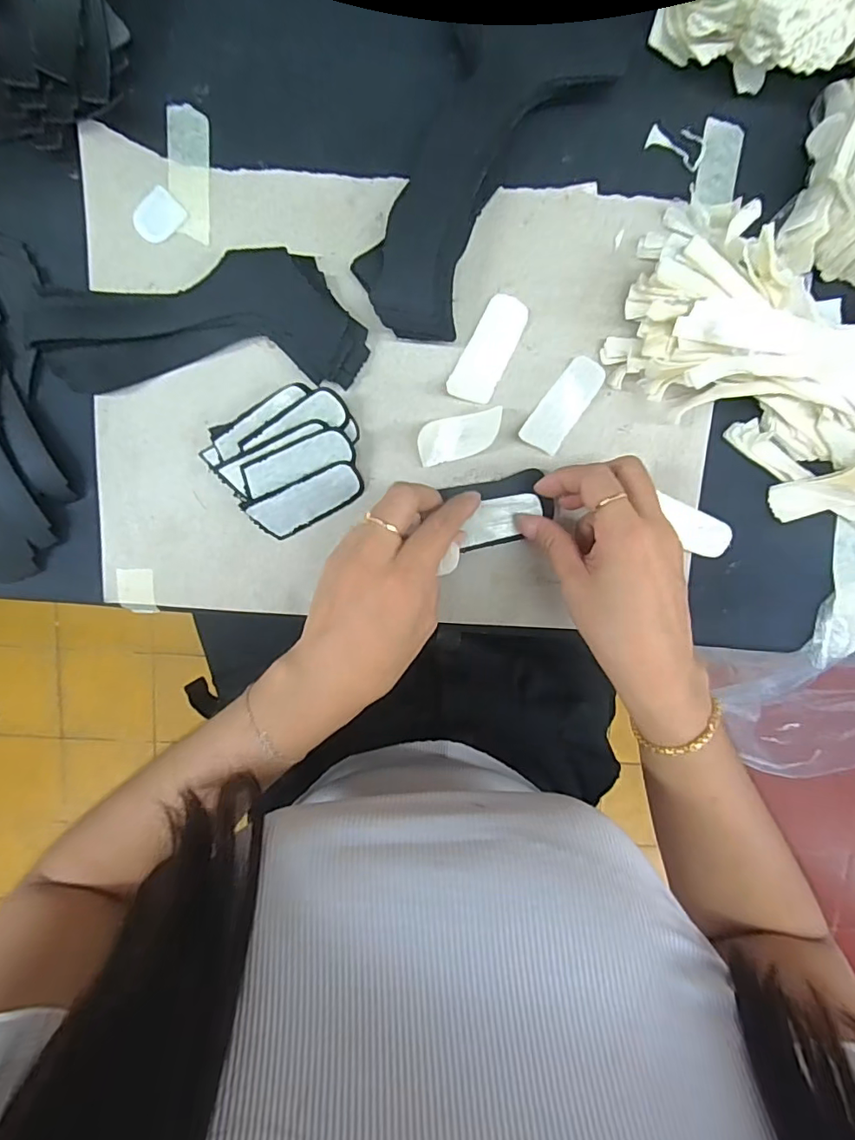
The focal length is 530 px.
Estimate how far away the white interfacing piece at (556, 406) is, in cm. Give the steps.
Endpoints: (595, 361), (533, 448)
Actual size ~ 6.7 cm
Size in the image = sqrt((595 - 533)**2 + (448 - 361)**2) = 107 px
Distance = focal length * actual size / size in the image = 530 * 6.7 / 107 = 33.2 cm
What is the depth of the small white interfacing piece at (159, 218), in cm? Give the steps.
Endpoints: (139, 235), (176, 199)
Actual size ~ 3.1 cm
Size in the image = sqrt((176 - 139)**2 + (235 - 199)**2) = 52 px
Distance = focal length * actual size / size in the image = 530 * 3.1 / 52 = 31.6 cm
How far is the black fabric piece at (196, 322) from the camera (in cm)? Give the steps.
Endpoints: (30, 339), (367, 330)
Actual size ~ 20.3 cm
Size in the image = sqrt((367 - 30)**2 + (339 - 330)**2) = 337 px
Distance = focal length * actual size / size in the image = 530 * 20.3 / 337 = 31.9 cm
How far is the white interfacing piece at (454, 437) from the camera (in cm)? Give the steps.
Endpoints: (417, 447), (500, 427)
Actual size ~ 5.4 cm
Size in the image = sqrt((500 - 417)**2 + (447 - 427)**2) = 85 px
Distance = focal length * actual size / size in the image = 530 * 5.4 / 85 = 33.7 cm
